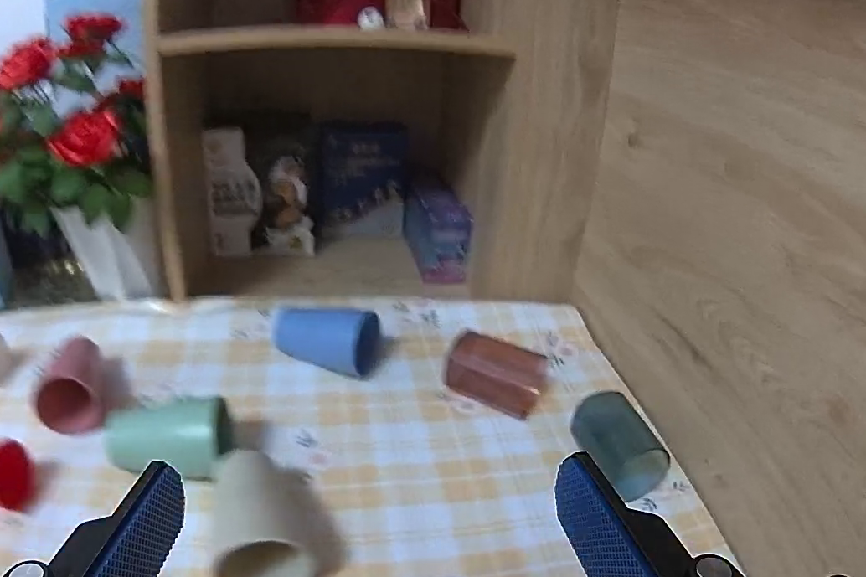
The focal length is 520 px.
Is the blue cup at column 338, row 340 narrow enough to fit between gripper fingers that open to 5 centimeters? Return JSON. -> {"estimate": false}
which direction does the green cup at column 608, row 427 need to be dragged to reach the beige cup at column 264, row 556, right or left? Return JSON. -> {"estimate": "left"}
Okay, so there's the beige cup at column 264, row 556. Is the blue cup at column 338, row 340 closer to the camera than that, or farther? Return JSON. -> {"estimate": "farther"}
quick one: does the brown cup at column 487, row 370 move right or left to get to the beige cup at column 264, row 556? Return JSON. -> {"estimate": "left"}
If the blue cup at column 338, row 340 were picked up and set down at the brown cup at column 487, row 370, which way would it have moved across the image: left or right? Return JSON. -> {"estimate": "right"}
